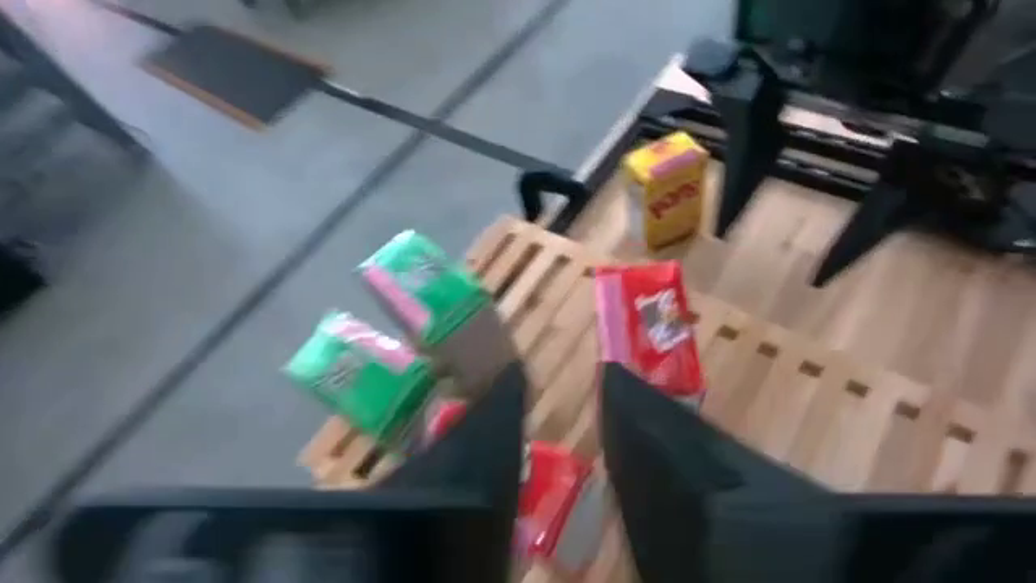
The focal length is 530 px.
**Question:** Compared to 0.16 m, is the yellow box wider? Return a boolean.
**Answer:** False

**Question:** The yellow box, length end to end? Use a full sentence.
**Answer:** Physically, the yellow box is about 0.118 m in length.

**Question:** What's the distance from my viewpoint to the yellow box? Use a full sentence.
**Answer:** By my estimate, the yellow box is 0.517 m from the camera.

